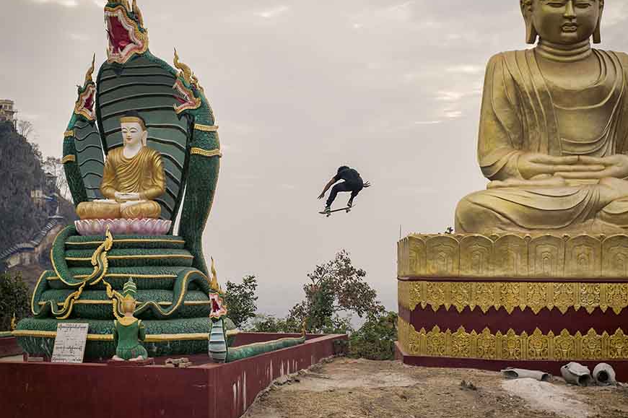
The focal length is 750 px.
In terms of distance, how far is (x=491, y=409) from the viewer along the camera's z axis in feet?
27.0

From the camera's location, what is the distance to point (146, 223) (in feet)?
31.7

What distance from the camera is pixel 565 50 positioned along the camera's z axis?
12.5 metres

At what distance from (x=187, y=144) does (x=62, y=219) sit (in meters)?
33.5

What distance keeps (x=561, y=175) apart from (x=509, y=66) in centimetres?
207

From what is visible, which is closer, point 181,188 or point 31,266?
point 181,188

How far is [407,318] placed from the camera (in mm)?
11550

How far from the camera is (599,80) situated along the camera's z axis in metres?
12.1

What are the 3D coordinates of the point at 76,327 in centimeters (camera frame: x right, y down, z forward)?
(-267, 133, 851)

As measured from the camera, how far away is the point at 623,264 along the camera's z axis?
10447 mm

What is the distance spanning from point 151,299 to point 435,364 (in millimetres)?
4298

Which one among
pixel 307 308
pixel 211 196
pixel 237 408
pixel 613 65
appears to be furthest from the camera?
pixel 307 308

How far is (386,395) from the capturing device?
8.70 meters

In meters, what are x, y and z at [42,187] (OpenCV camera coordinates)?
(-15.38, -1.23, 42.74)

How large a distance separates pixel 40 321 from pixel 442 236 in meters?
5.54

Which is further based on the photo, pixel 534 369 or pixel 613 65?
pixel 613 65

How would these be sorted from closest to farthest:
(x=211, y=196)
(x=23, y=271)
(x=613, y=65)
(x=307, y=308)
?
(x=211, y=196) → (x=613, y=65) → (x=307, y=308) → (x=23, y=271)

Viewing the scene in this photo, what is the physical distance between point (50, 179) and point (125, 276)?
37.7m

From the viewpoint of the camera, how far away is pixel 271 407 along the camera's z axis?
828cm

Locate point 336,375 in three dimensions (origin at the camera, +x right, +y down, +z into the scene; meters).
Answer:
(0.33, 2.39, 10.84)

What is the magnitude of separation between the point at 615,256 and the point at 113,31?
7546 mm

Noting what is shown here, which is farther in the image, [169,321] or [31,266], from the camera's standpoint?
[31,266]

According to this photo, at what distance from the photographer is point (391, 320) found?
15846 millimetres
